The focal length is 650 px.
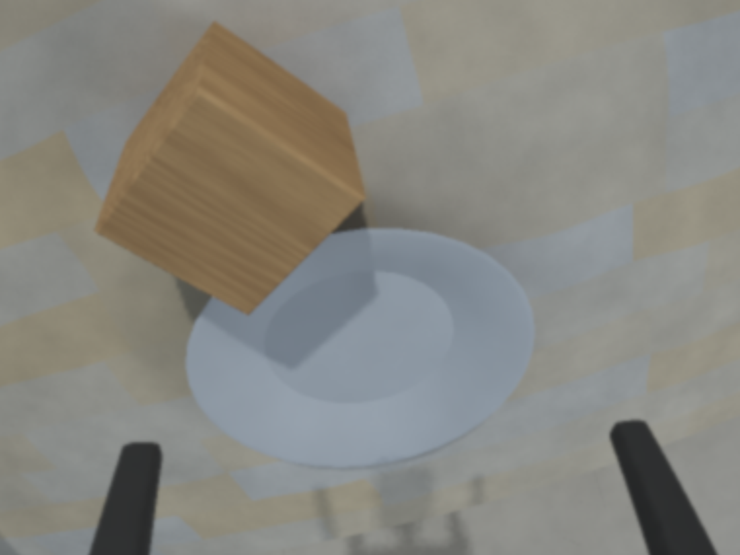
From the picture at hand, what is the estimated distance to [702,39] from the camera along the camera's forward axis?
22.9 cm

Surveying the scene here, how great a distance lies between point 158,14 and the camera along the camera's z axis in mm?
198

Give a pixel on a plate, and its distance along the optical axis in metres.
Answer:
(365,351), 0.310 metres

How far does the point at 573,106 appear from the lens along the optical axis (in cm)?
24.2

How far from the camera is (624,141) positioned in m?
0.26

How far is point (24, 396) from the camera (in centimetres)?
31.2

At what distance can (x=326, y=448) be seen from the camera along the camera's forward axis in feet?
1.11

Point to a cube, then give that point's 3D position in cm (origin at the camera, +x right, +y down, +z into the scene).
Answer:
(232,174), at (-3.8, -2.9, 17.7)

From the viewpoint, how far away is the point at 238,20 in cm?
20.4
